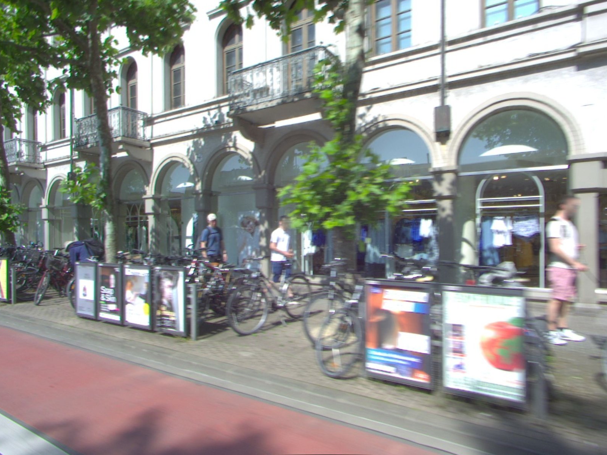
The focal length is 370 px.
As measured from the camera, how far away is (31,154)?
61.0 feet

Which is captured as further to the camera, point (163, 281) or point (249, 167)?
point (249, 167)

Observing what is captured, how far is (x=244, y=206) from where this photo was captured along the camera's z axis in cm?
1282

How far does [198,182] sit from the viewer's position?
11.9m

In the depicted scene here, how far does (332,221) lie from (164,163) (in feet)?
31.8

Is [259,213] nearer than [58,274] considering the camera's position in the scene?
No

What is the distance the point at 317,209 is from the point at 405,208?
1.53 metres

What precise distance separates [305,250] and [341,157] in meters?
6.05

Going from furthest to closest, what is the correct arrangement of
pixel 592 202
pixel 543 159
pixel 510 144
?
1. pixel 543 159
2. pixel 510 144
3. pixel 592 202

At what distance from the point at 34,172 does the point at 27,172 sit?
26cm

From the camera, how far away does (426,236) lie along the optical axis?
8.99 meters

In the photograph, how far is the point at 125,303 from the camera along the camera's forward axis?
19.9 feet

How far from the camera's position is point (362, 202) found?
5.02 meters

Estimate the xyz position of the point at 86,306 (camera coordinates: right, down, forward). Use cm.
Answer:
(-376, 132, 669)

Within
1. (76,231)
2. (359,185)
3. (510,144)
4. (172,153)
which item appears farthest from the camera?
(76,231)

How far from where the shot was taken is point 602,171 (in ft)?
20.5

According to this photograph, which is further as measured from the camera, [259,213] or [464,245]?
[259,213]

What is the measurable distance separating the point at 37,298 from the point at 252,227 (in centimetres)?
588

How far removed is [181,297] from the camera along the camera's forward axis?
5298 millimetres

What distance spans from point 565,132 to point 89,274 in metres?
9.02

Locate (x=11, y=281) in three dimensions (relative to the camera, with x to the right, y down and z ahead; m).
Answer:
(-6.40, 1.15, 8.54)

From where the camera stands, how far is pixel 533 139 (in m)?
7.35

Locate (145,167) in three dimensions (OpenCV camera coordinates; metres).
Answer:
(-5.59, -2.03, 13.59)
